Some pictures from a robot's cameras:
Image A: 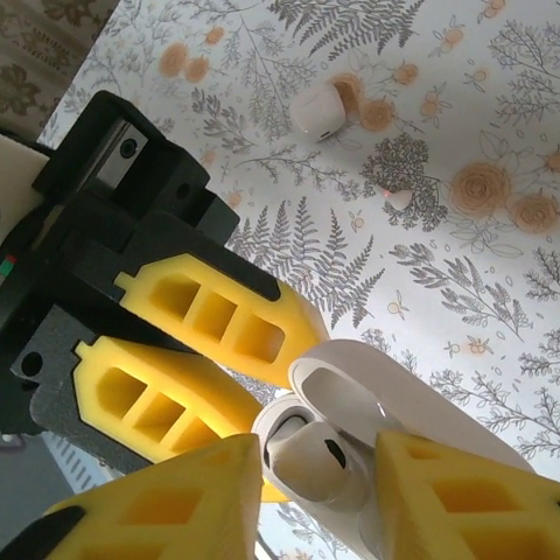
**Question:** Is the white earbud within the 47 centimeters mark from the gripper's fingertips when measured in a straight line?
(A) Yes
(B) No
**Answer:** A

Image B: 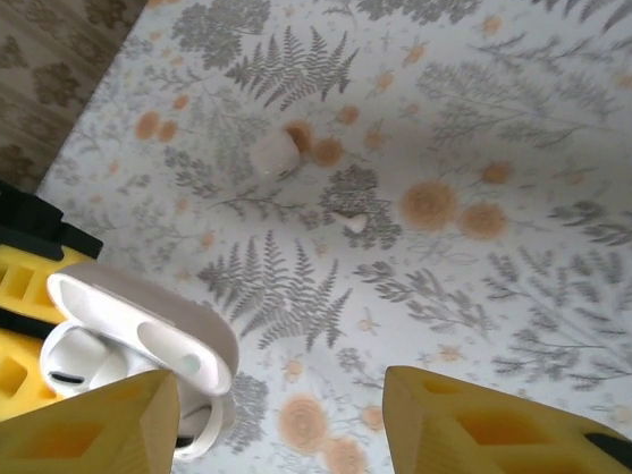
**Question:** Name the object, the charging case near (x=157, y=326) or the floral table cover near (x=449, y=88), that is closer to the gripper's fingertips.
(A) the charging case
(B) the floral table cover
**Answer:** A

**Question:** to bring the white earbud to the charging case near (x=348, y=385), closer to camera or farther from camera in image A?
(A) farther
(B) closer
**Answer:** B

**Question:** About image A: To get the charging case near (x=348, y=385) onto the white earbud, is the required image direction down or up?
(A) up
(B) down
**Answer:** A

